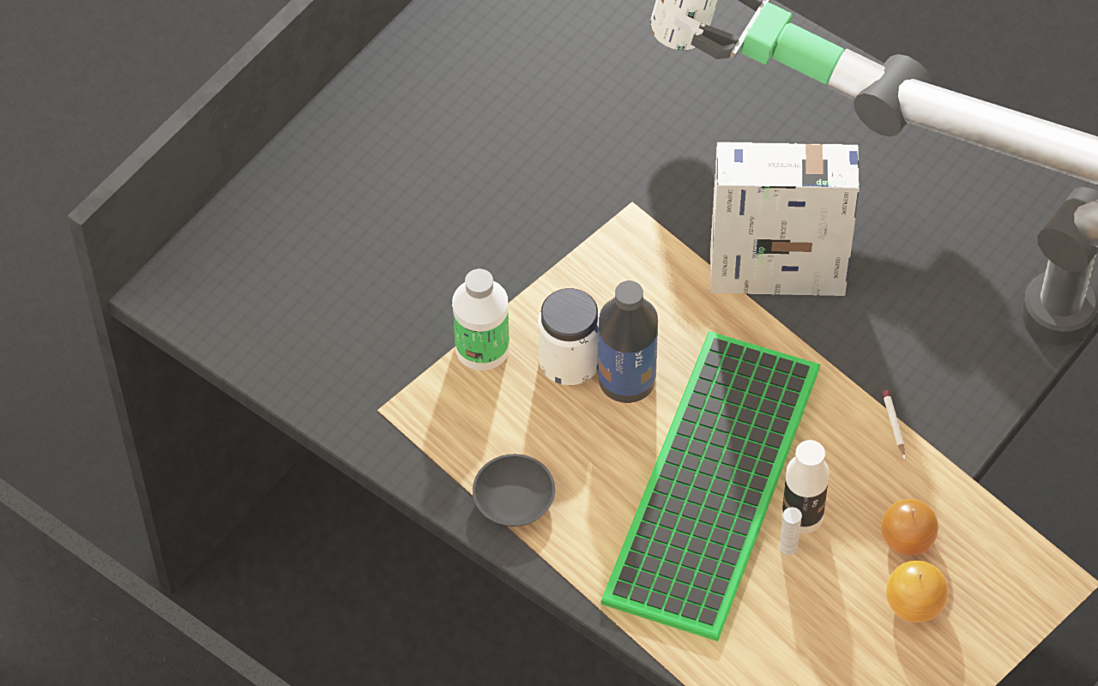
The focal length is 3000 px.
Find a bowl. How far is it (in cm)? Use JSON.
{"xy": [514, 490], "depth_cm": 323.1}
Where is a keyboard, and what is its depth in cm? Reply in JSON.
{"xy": [711, 486], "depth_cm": 321.6}
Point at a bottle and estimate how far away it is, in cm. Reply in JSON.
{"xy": [628, 345], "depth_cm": 319.5}
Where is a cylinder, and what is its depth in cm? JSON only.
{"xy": [790, 531], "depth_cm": 314.5}
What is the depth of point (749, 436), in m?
3.249
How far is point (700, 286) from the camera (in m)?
3.376
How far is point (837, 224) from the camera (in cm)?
324.9
